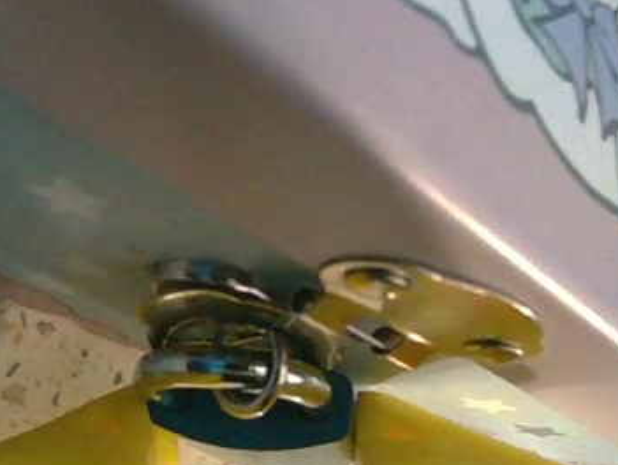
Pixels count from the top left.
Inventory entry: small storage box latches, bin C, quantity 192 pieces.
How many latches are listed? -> The entry lists 192 pieces.
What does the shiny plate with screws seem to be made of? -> Metal
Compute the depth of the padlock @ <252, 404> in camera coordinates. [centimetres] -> 7.6cm
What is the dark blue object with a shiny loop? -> A padlock
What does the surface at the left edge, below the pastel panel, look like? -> It is a pale, speckled surface that looks like terrazzo.
